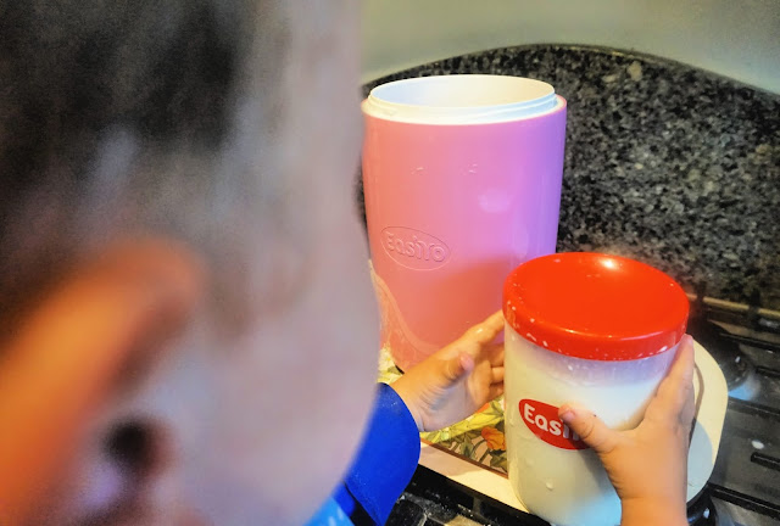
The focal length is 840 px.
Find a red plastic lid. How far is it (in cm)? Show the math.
Position in the image: (596, 306)
Edges: (503, 296), (686, 318)
Span in the image = sqrt((686 - 503)^2 + (318 - 296)^2) = 184 px
Actual span: about 11.6 cm
Depth = focal length * actual span / span in the image = 840 * 11.6 / 184 = 53.0 cm
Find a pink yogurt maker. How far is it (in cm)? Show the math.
Position in the image: (457, 199)
Edges: (404, 369), (491, 77)
Span in the image = sqrt((491 - 404)^2 + (369 - 77)^2) = 305 px
Actual span: about 22.8 cm
Depth = focal length * actual span / span in the image = 840 * 22.8 / 305 = 62.8 cm
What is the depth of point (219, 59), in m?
0.292
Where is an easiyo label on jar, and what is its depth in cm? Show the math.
Position in the image: (549, 425)
Edges: (521, 402), (586, 448)
Span in the image = sqrt((586 - 521)^2 + (448 - 402)^2) = 80 px
Actual span: about 5.1 cm
Depth = focal length * actual span / span in the image = 840 * 5.1 / 80 = 53.5 cm
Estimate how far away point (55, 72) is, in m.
0.284
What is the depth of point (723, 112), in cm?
67.2
